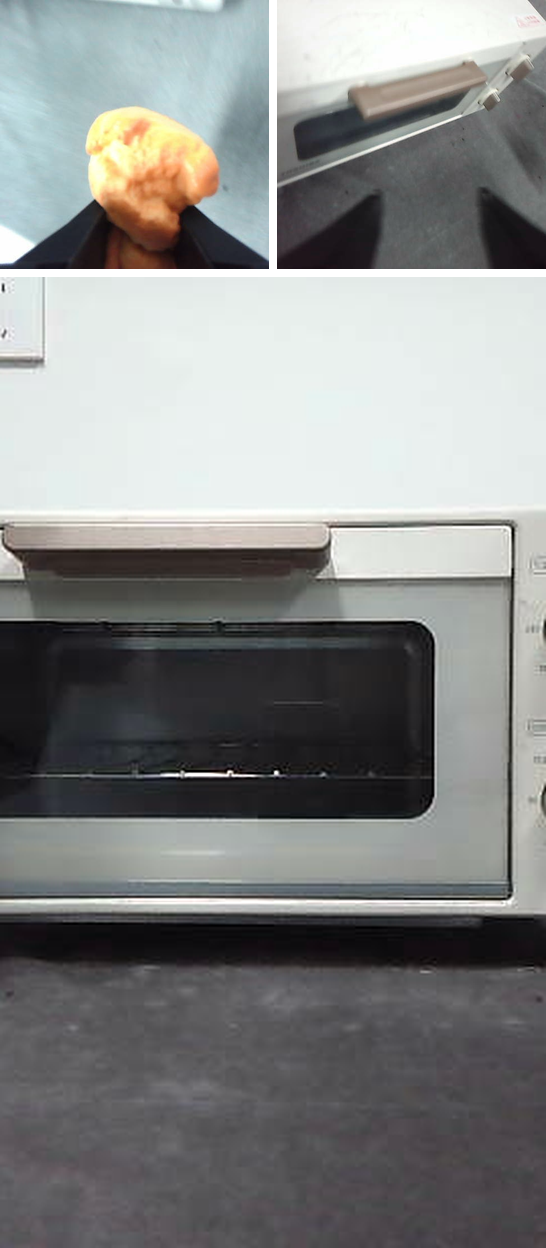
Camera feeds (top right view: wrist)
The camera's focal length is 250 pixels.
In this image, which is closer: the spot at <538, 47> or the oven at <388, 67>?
The nearer one is the oven at <388, 67>.
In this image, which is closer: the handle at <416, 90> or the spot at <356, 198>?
The nearer one is the handle at <416, 90>.
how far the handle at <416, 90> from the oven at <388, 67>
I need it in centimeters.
The distance is about 3.0 cm.
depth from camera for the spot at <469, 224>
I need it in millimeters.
Around 378 mm.
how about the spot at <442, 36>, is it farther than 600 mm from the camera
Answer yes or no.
no
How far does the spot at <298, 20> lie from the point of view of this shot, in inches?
Roughly 7.7 in from the viewpoint.
